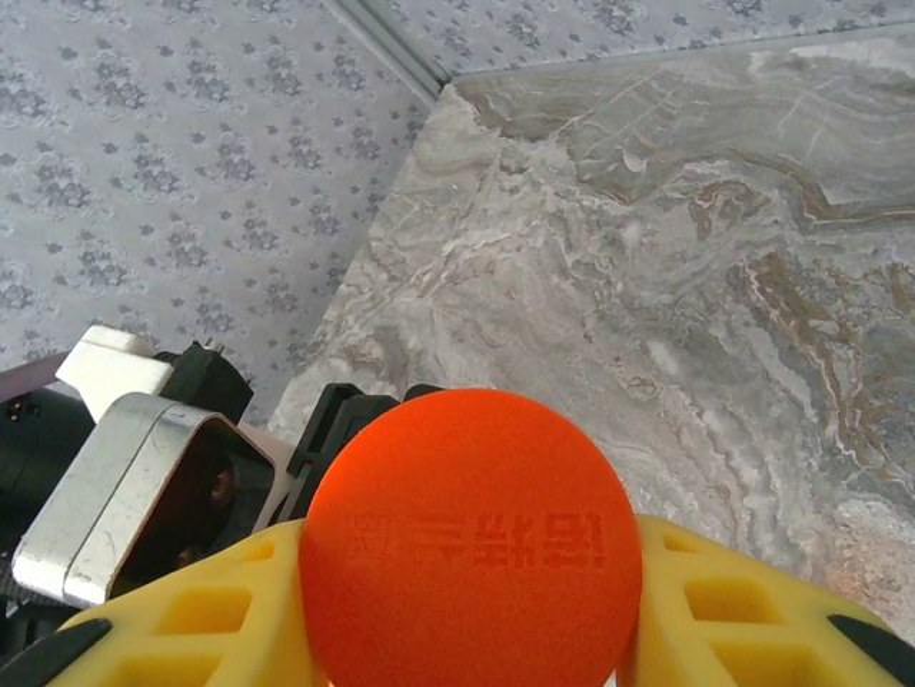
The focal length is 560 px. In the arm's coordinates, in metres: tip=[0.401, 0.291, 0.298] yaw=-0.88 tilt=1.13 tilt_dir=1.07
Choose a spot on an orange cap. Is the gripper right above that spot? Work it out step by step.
Orange cap: pixel (472, 551)
Where the gripper would land: (465, 555)
Gap right in the picture ≈ 0.012 m
Gap up in the picture ≈ -0.002 m
Picture right, in the arm's axes = (cos(yaw), sin(yaw)) = (cos(-0.88), sin(-0.88)) = (0.637, -0.771)
Picture up, in the arm's axes = (-sin(yaw), cos(yaw)) = (0.771, 0.637)
Move = gap right * picture right + gap up * picture up = 0.012 * (0.637, -0.771) + (-0.002) * (0.771, 0.637) = (0.006, -0.011) m
New position = tip + move = (0.401, 0.291) + (0.006, -0.011) = (0.407, 0.280) m
Length of the move = sqrt(0.006^2 + (-0.011)^2) = 0.013 m
Lined up (within 0.02 m)? 0.013 < 0.02, so yes
